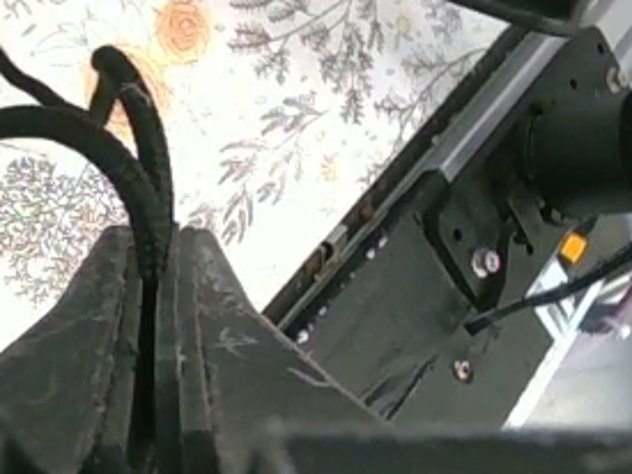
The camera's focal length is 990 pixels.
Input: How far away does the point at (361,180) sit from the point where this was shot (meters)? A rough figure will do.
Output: around 0.47 m
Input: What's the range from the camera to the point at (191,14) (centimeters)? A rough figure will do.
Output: around 41 cm
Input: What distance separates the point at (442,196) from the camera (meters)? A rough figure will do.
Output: around 0.50 m
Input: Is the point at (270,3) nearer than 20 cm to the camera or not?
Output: no
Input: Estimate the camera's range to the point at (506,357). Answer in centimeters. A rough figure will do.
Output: around 53 cm
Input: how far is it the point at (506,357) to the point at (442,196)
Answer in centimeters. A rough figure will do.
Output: around 9 cm
